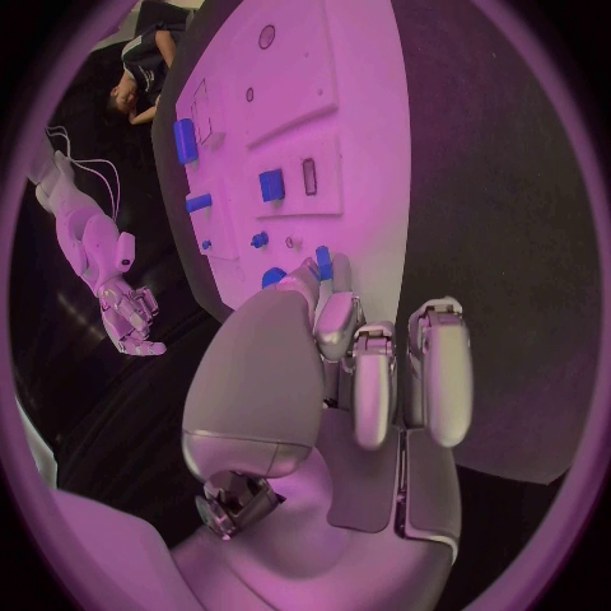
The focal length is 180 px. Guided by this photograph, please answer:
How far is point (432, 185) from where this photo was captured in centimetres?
8.8

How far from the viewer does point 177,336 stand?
876mm

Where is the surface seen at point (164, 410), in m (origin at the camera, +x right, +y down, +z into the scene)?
(-0.612, 0.356, 0.538)

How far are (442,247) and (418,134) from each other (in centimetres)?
6.7

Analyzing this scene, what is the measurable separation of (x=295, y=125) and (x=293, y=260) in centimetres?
11.8

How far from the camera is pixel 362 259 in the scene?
0.493 feet

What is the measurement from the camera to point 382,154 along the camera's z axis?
0.314 ft

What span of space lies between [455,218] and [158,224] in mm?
1186

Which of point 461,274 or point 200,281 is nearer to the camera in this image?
point 461,274

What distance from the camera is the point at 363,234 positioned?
137 millimetres

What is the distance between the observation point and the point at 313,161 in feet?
0.395

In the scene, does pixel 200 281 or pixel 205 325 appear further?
pixel 205 325

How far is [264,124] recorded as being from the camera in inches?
4.92

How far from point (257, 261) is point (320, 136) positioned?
0.565ft

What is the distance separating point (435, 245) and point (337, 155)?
0.299 ft

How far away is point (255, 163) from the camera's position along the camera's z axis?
0.505 feet

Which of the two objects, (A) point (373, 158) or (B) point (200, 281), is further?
(B) point (200, 281)

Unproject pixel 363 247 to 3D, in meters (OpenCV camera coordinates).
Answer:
(0.048, -0.041, 0.143)

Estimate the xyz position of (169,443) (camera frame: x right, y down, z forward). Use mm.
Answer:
(-517, 412, 446)

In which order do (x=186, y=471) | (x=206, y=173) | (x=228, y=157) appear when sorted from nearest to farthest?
(x=228, y=157), (x=206, y=173), (x=186, y=471)

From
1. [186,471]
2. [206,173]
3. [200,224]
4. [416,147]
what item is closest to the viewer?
[416,147]

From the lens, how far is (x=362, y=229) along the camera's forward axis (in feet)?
0.444

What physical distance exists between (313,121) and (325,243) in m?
0.091
